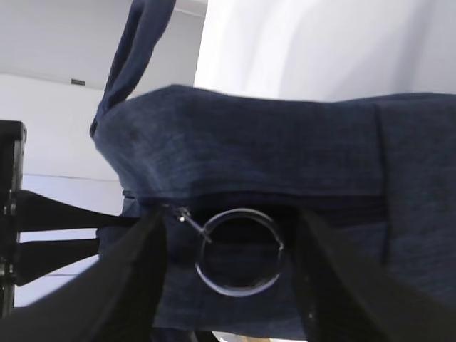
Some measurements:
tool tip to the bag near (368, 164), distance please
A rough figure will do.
6 centimeters
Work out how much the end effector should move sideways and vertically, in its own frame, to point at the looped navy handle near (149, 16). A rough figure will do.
left: 3 centimeters; up: 7 centimeters
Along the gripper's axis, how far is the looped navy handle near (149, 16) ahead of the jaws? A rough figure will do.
8 centimeters
